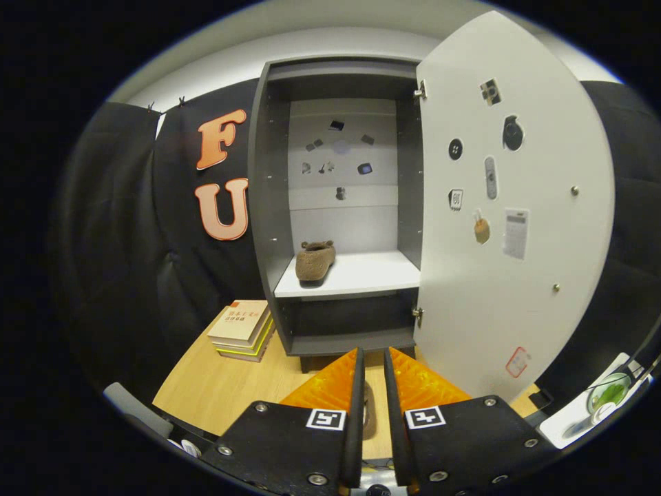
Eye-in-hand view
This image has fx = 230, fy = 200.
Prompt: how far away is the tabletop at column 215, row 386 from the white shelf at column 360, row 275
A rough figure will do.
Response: Just about 22 inches.

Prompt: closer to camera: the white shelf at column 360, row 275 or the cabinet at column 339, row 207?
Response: The white shelf, by the look of it.

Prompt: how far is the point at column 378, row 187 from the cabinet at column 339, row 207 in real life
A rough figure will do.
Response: Close to 6 inches.

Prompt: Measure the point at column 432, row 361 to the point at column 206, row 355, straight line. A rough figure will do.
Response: Roughly 27 inches.

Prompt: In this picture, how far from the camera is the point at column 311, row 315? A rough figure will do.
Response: Approximately 26 inches.

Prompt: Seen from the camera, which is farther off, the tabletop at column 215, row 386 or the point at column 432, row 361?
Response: That would be the tabletop at column 215, row 386.

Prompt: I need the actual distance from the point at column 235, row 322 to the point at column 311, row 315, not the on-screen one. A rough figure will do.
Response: Approximately 10 inches.

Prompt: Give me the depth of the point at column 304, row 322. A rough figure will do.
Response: Depth: 24 inches.

